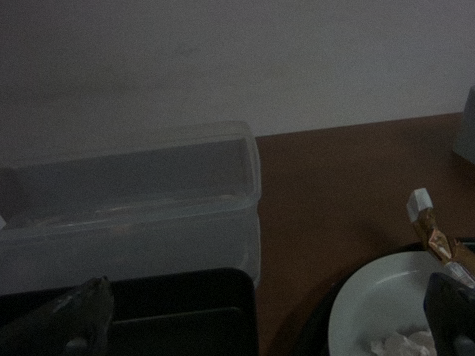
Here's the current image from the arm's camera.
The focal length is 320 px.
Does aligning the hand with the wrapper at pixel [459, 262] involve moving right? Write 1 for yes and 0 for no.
1
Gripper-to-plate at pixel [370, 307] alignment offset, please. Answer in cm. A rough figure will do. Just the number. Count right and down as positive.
8, 14
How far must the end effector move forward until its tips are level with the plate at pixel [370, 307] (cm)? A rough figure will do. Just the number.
13
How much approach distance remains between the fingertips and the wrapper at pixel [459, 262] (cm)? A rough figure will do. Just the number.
14
